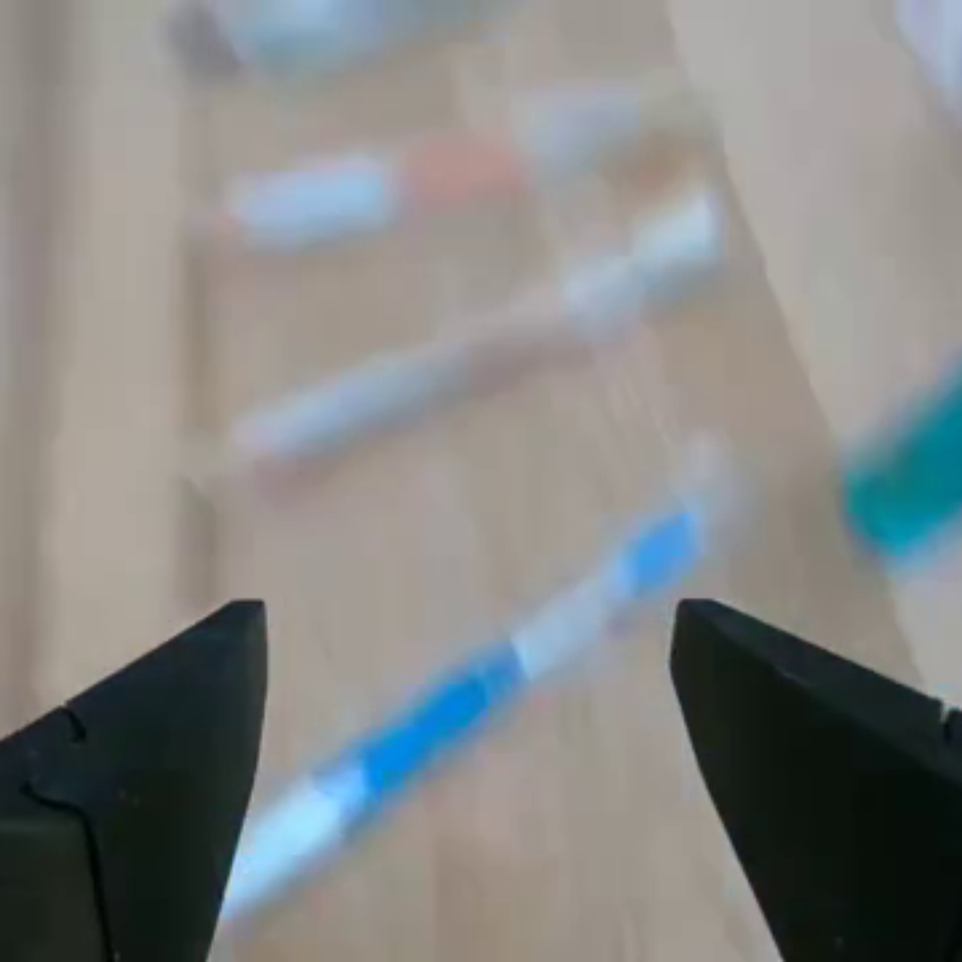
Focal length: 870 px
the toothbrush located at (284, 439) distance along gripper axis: 5.9in.
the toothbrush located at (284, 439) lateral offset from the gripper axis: 1.6in left.
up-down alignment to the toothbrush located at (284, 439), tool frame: 0.9in down.
